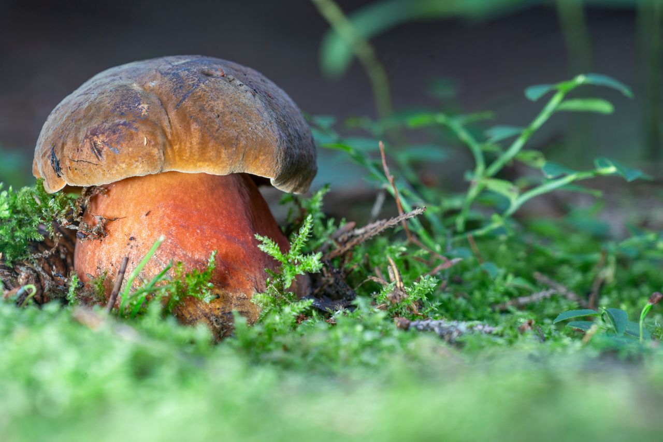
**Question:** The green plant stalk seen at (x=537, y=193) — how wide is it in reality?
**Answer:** roughly 0.3 centimeters

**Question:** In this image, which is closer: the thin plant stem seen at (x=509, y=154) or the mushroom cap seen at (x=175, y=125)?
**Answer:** The mushroom cap is closest.

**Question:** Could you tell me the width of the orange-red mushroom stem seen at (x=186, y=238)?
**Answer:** It measures about 6.2 centimeters.

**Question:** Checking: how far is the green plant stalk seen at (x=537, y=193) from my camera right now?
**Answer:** 28.2 centimeters from the camera.

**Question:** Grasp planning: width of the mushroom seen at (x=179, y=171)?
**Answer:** 8.2 centimeters, roughly.

